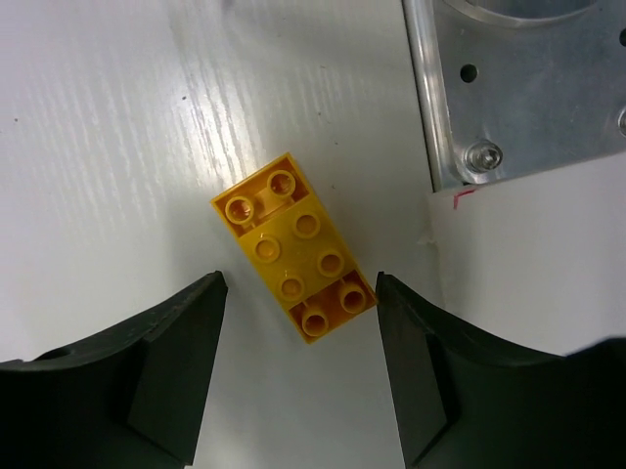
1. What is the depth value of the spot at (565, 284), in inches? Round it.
Around 6 in
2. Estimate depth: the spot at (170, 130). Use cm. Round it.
Around 14 cm
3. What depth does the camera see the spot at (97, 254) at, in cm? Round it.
Around 15 cm
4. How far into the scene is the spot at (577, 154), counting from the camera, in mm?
Around 144 mm
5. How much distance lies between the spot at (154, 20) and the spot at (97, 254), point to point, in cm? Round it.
Around 9 cm
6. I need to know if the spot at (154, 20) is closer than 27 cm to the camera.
Yes
